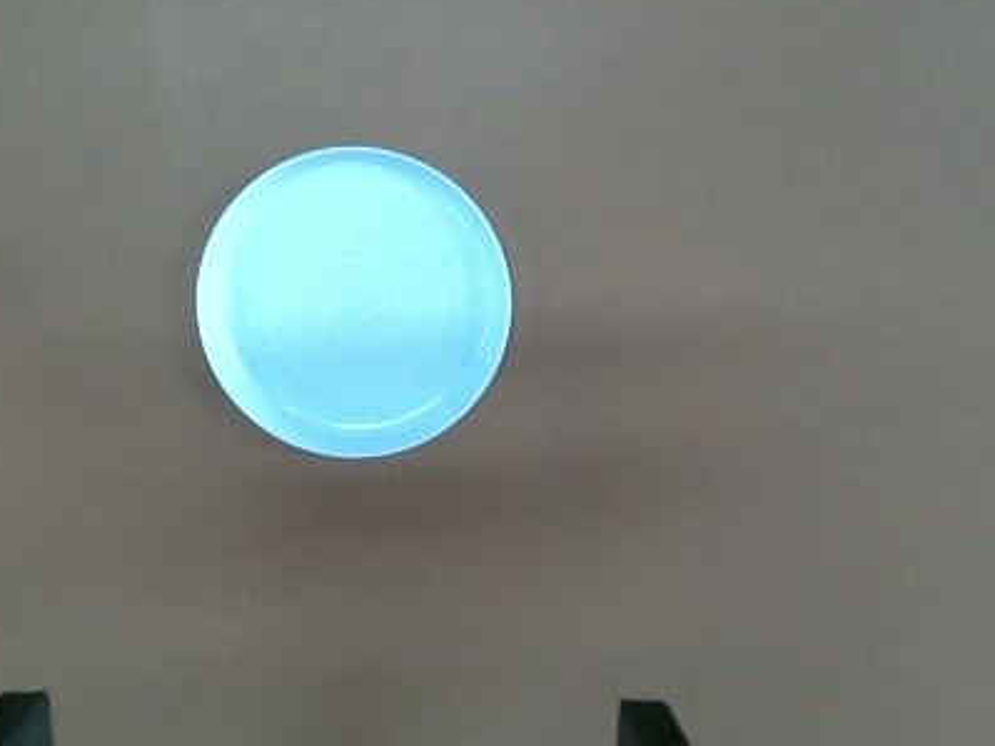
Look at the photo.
What's the fingertip-to-target distance if the target is the light blue plate at <355, 285> (centimeters)? Roughly is fine. Write numbers in words.
Forty-three centimetres.
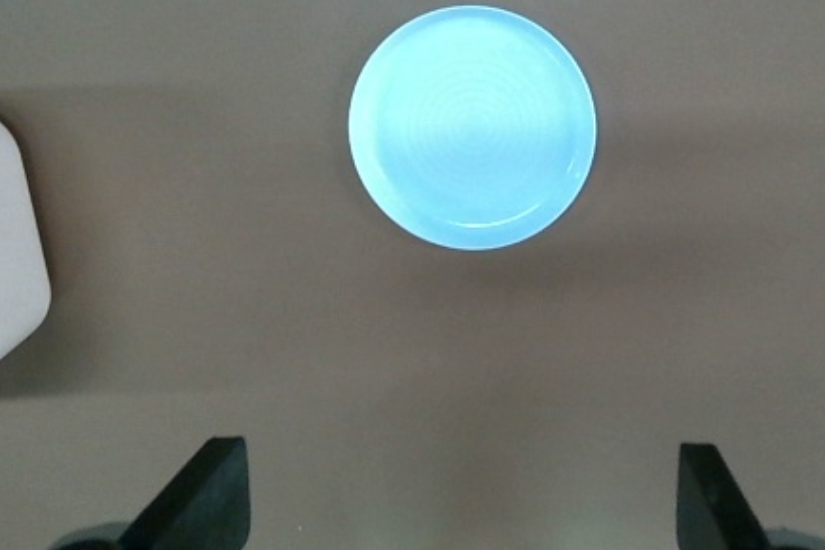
What's the fingertip-to-target distance if the target is the light blue plate at <473, 128> (centimeters)? Roughly is fine. Write numbers in words.
Forty-one centimetres.
